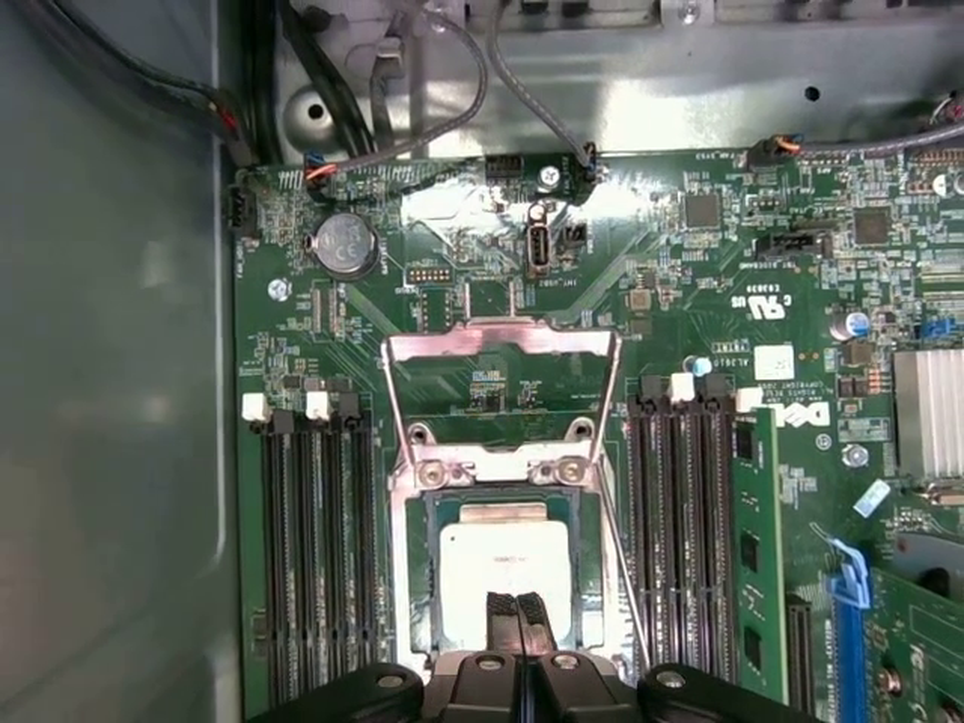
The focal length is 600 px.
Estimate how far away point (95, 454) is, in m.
0.136
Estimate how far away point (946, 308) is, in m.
0.202
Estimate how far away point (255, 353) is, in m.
0.205
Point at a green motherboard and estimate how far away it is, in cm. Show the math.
Location: (567, 302)
Opposite edges: (238, 436), (930, 436)
Size in pixels = 930 - 238 = 692 px
Physical size ≈ 22.9 cm
Depth = focal length * physical size / size in pixels = 600 * 22.9 / 692 = 19.9 cm
